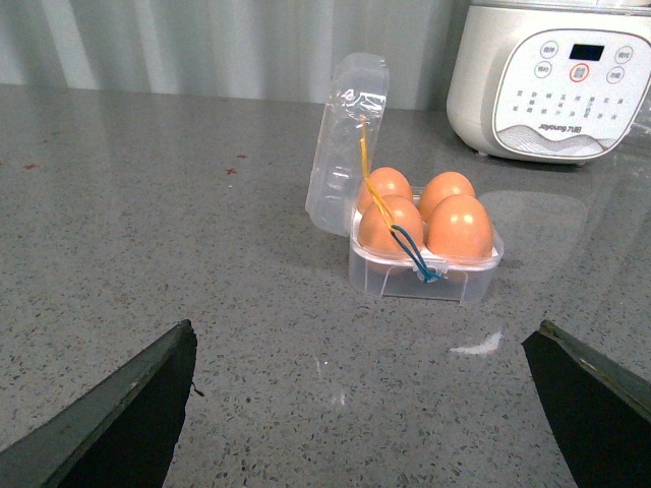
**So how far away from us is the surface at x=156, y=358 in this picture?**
0.083 meters.

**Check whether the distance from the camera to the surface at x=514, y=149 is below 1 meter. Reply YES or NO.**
YES.

